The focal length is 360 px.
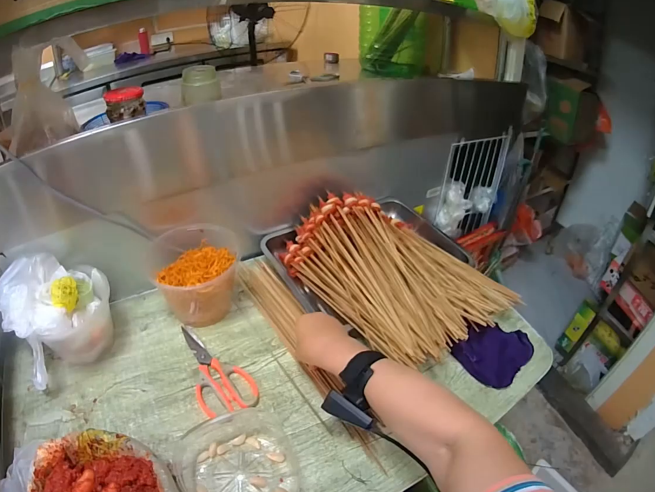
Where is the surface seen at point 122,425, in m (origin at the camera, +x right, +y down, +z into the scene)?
(-0.299, 0.275, 0.434)

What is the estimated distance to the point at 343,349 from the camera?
0.452 m

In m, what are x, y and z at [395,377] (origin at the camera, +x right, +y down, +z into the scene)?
(0.081, 0.145, 0.387)

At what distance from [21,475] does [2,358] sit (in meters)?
0.283

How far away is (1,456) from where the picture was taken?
31.5 cm

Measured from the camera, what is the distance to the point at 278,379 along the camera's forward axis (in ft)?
1.772

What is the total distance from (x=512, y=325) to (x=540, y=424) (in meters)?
0.726

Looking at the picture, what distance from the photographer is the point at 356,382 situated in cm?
40.0

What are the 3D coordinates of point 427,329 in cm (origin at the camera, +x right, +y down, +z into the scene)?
(16.4, 13.0, 55.8)

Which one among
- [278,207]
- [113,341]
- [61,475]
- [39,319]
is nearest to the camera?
[61,475]

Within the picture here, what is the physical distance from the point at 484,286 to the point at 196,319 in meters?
0.541

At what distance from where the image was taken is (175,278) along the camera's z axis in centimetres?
56.5

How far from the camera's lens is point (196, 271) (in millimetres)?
579

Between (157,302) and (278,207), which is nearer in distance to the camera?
(157,302)

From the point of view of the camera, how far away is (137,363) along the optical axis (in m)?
0.529

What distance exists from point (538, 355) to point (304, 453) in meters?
0.483

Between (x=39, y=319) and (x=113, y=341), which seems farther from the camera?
(x=113, y=341)

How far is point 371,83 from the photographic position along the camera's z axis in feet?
5.031

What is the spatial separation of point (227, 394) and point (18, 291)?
368mm

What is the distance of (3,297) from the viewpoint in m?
0.383

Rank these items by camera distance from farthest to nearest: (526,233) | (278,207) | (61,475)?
(526,233) → (278,207) → (61,475)

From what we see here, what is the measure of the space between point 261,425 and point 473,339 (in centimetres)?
39.4

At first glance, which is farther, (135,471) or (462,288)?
(462,288)
